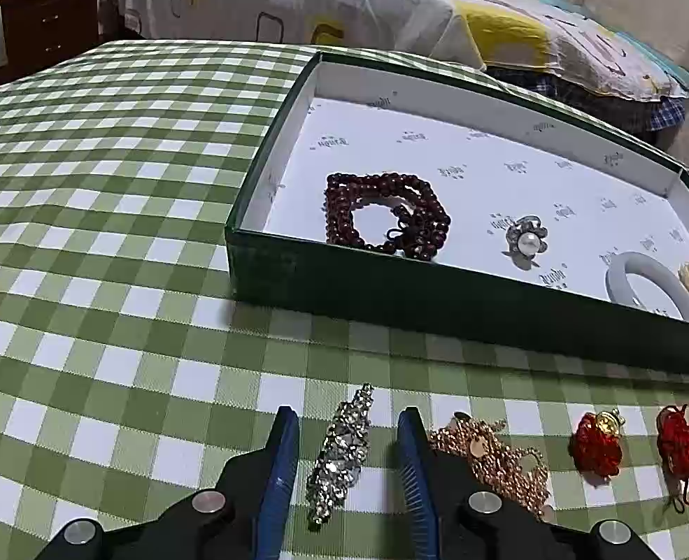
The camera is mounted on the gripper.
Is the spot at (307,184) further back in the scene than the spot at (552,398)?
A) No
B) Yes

B

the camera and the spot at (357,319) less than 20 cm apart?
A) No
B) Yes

B

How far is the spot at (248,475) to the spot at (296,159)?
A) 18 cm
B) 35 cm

A

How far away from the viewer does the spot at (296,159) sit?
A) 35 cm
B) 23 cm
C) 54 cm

B

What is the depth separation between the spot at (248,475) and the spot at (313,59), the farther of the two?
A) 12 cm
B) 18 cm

B

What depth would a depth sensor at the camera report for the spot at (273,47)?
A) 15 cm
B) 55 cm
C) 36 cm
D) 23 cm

C

